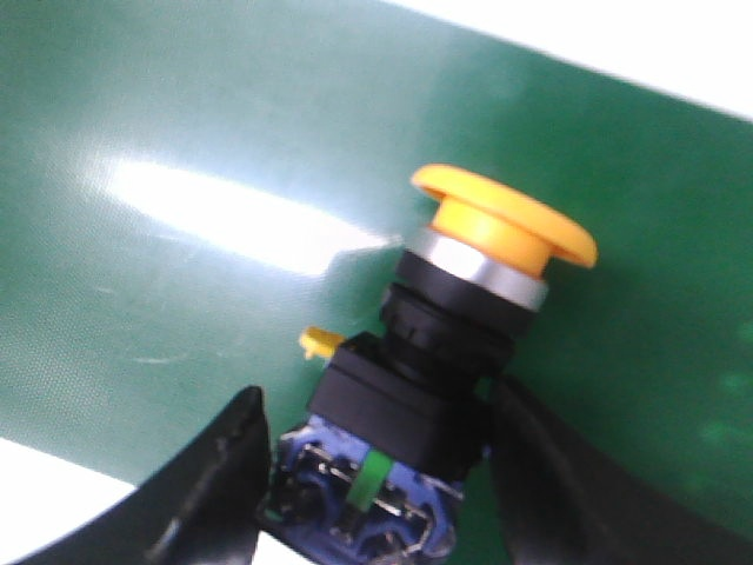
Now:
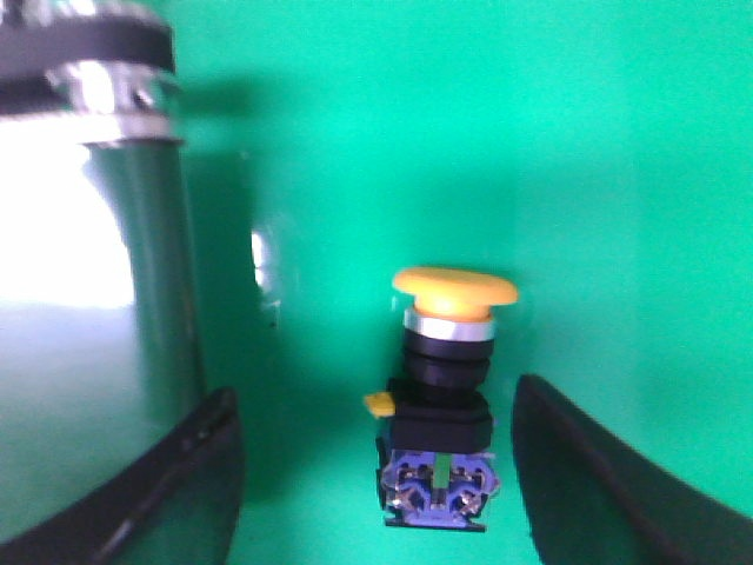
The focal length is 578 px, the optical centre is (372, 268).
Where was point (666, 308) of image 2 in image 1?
out of view
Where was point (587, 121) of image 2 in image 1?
out of view
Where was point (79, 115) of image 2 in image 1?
out of view
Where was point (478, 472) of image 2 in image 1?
moved
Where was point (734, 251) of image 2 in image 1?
out of view
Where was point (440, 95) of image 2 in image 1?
out of view
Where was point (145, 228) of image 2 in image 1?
out of view
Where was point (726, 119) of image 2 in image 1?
out of view
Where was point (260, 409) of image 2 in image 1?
out of view
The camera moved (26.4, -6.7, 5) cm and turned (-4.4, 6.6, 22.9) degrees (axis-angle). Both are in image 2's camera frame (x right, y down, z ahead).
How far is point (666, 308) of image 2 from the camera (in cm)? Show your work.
Match in image 1: out of view, so can't triangulate
Depth ~ 21.4 cm
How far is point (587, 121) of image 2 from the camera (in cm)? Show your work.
Match in image 1: out of view, so can't triangulate
Depth ~ 20.7 cm
